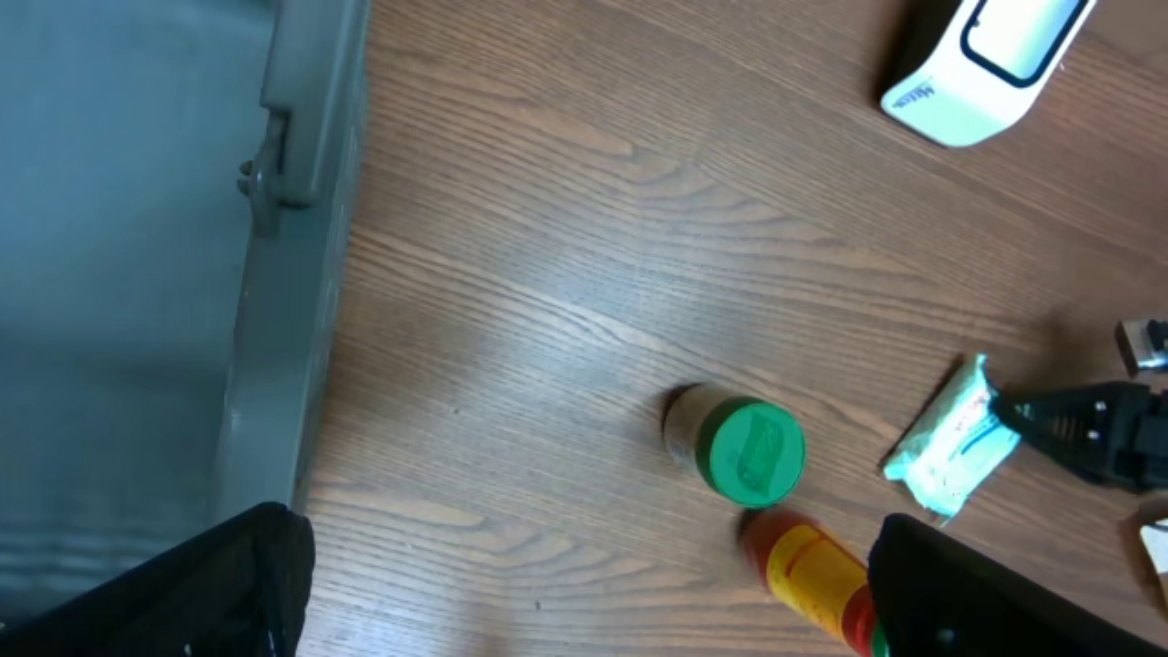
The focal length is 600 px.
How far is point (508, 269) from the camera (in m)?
0.411
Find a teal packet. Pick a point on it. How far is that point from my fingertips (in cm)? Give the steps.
Where the fingertips would meet: at (580, 540), depth ≈ 9.5 cm
Teal packet: at (959, 440), depth ≈ 47.3 cm
Forward = object depth − fingertip depth = 47.3 − 9.5 = 37.8 cm
Right of the fingertips ≈ 30.1 cm
Down from the fingertips ≈ 5.5 cm
Distance = √(forward² + right² + down²) = √(37.8² + 30.1² + 5.5²) = 48.6 cm
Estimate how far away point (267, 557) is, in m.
0.087
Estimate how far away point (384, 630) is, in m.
0.405
